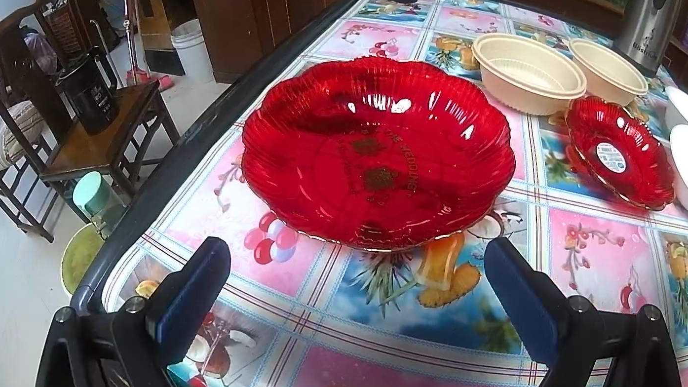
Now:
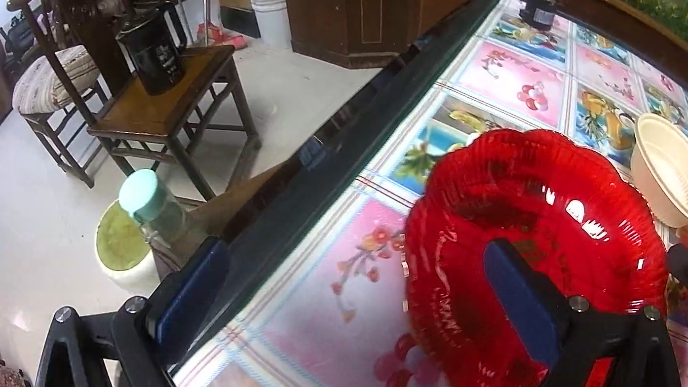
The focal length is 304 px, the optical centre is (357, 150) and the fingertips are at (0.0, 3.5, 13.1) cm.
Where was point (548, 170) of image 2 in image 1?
[373, 83]
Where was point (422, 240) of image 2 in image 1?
[263, 148]
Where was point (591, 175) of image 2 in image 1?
[413, 77]
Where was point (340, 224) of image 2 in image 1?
[220, 152]
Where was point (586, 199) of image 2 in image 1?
[412, 95]
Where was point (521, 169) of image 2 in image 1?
[347, 87]
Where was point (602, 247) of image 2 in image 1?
[439, 130]
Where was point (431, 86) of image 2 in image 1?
[294, 59]
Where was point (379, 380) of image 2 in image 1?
[248, 249]
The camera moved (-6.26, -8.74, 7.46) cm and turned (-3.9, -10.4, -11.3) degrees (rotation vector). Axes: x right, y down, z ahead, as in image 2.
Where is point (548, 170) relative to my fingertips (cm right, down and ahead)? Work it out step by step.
In image 1: (373, 83)
Lens distortion: too large to triangulate
Estimated depth ~ 20.4 cm
Right of the camera ~ 14.9 cm
Down from the camera ~ 1.6 cm
Offset = (right, down, depth) - fingertips = (14.9, 1.6, 20.4) - (0.0, 3.5, 13.1) = (14.9, -1.9, 7.3) cm
Would closing now pinch that exact spot? no
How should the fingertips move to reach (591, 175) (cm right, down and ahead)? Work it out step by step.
In image 1: (413, 77)
Lens distortion: too large to triangulate
Estimated depth ~ 18.3 cm
Right of the camera ~ 18.0 cm
Down from the camera ~ 2.0 cm
Offset = (right, down, depth) - fingertips = (18.0, 2.0, 18.3) - (0.0, 3.5, 13.1) = (18.0, -1.5, 5.2) cm
Would closing now pinch that exact spot? no
